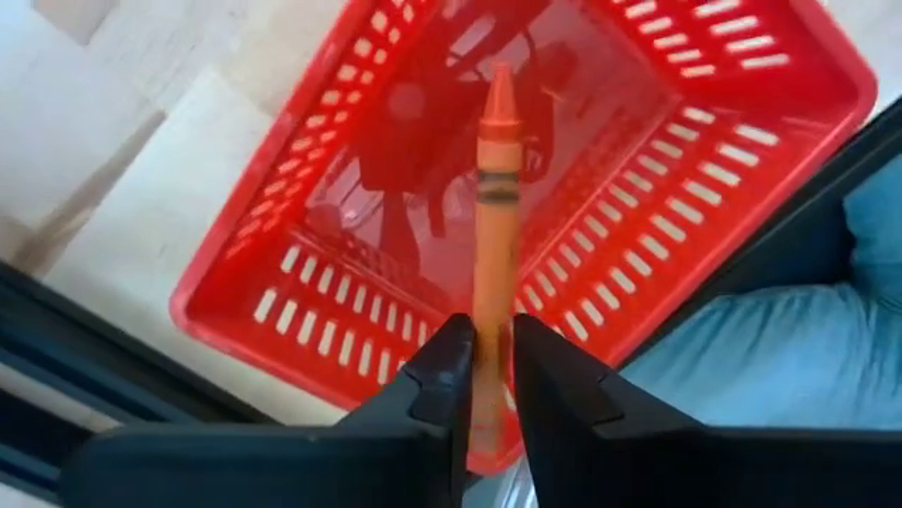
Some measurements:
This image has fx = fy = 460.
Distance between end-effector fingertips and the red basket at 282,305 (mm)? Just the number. 72
